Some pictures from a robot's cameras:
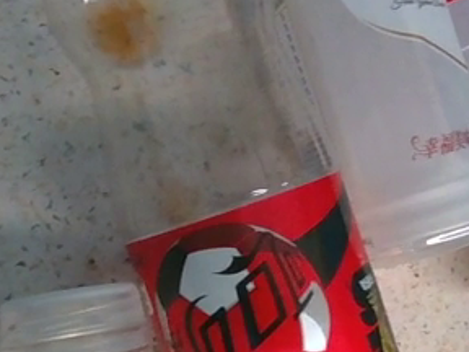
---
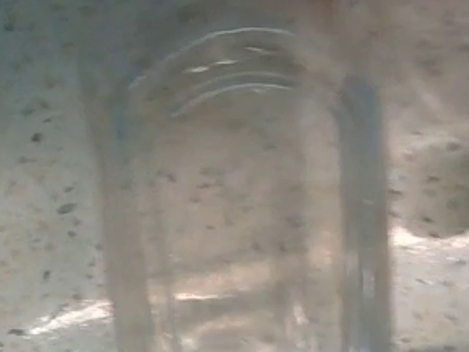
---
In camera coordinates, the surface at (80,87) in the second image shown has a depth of 159 mm.
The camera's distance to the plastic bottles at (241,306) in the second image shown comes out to 177 mm.
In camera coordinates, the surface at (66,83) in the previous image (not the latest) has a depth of 219 mm.
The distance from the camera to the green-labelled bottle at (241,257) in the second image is 175 mm.
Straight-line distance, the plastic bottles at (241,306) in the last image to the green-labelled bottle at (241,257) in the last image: 14 mm.
